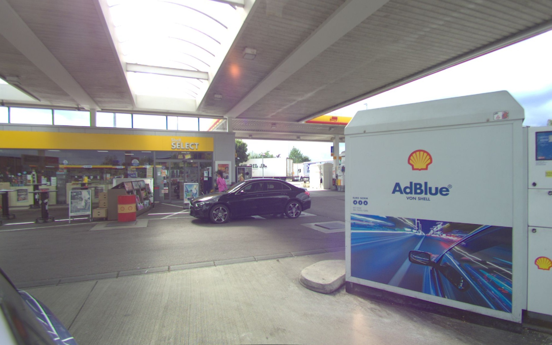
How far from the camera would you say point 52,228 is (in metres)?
9.33

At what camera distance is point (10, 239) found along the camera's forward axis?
7.68 m

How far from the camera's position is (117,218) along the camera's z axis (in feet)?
33.8

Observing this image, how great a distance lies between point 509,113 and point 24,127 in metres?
17.9

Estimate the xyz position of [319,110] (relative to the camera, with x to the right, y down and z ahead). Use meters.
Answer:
(2.71, -3.37, 16.25)

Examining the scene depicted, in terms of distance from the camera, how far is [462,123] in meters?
2.92

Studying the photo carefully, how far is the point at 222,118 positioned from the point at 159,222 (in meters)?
9.08

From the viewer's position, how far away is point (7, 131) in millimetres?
13449

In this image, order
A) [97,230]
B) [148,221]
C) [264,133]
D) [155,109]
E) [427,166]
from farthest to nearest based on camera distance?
[264,133] > [155,109] > [148,221] > [97,230] > [427,166]

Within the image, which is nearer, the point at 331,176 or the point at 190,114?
the point at 190,114

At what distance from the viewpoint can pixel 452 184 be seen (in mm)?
2976

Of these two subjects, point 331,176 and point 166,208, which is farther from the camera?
point 331,176

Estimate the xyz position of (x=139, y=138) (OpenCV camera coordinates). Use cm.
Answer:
(-713, -173, 1545)

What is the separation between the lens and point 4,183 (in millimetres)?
13716

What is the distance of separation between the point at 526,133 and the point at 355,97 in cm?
172

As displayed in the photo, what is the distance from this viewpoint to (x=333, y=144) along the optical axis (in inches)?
1034

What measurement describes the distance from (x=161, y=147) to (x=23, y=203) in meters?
6.78

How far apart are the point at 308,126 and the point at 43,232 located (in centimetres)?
1716

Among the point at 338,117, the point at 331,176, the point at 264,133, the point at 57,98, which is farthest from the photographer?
the point at 331,176

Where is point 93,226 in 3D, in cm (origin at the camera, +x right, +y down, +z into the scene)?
(-570, 172, 915)

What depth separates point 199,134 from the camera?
54.7ft

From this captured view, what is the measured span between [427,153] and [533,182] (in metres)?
0.89

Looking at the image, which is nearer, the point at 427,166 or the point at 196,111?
the point at 427,166
